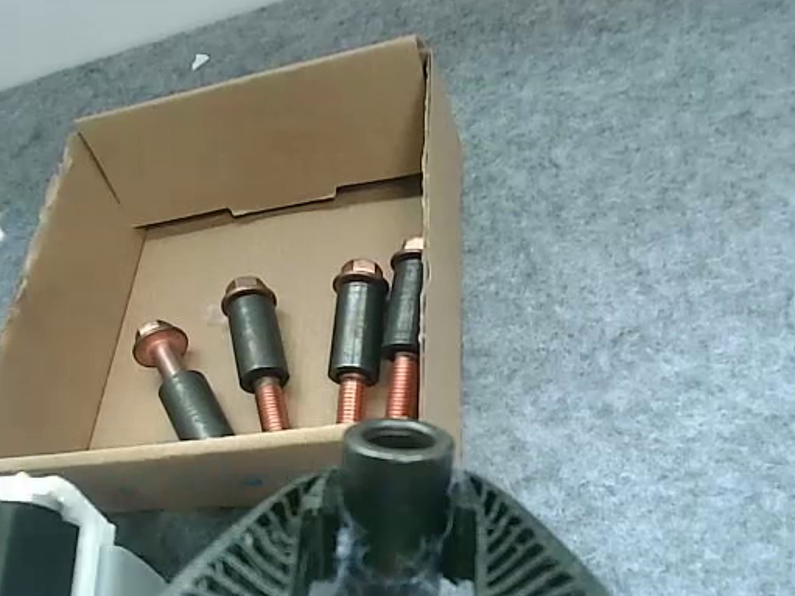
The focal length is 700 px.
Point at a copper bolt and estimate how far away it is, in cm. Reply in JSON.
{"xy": [161, 341], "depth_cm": 26.9}
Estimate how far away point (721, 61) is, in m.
0.28
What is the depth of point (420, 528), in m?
0.11
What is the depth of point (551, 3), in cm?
32.1
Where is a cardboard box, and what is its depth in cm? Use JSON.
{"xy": [279, 175], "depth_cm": 29.1}
